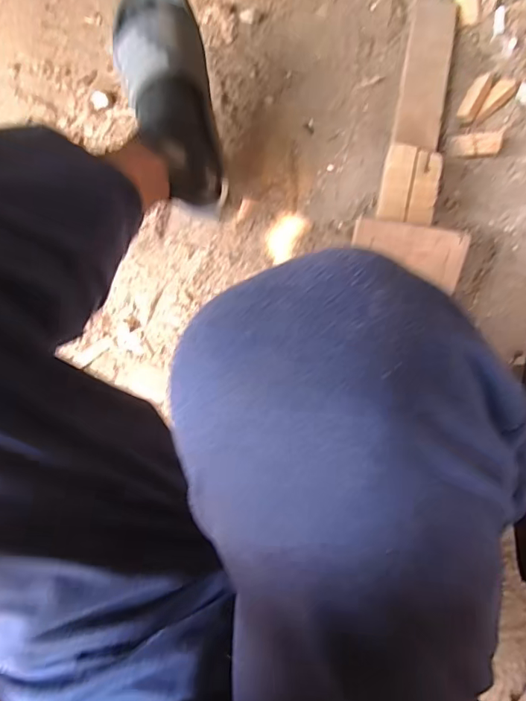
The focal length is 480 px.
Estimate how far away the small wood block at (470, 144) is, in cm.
63.4
